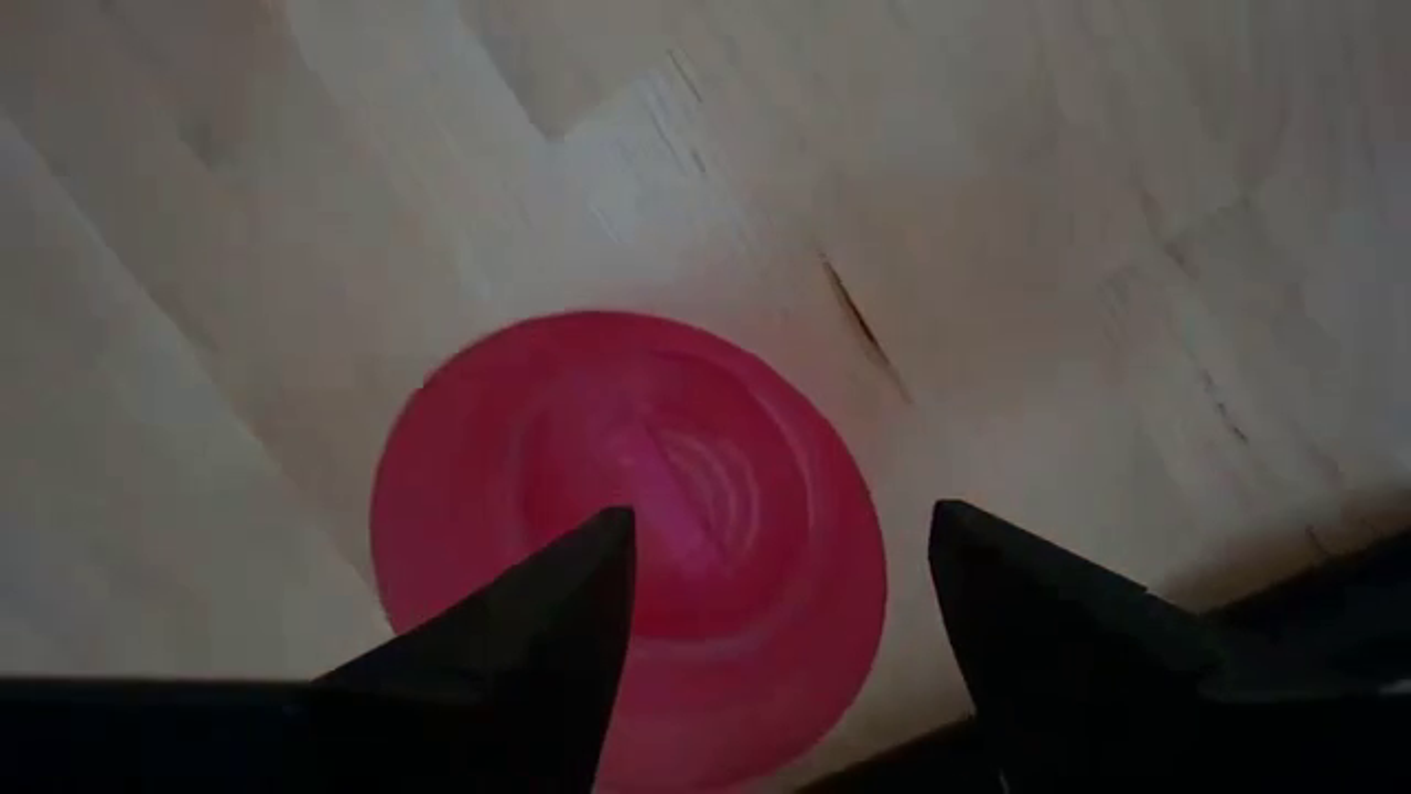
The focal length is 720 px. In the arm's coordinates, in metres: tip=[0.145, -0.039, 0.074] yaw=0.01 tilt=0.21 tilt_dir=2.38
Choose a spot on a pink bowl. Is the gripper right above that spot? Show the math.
Pink bowl: pixel (739, 530)
Where the gripper would land: (798, 410)
Error right in the picture ~ -0.014 m
Error up in the picture ~ -0.031 m
Picture right, in the arm's axes = (cos(yaw), sin(yaw)) = (cos(0.01), sin(0.01)) = (1.000, 0.010)
Picture up, in the arm's axes = (-sin(yaw), cos(yaw)) = (-0.010, 1.000)
Move = error right * picture right + error up * picture up = -0.014 * (1.000, 0.010) + (-0.031) * (-0.010, 1.000) = (-0.014, -0.031) m
Goal = tip + move = (0.145, -0.039) + (-0.014, -0.031) = (0.131, -0.070) m
Distance to move = sqrt((-0.014)**2 + (-0.031)**2) = 0.034 m
Lined up (within 0.02 m)? 0.034 >= 0.02, so no
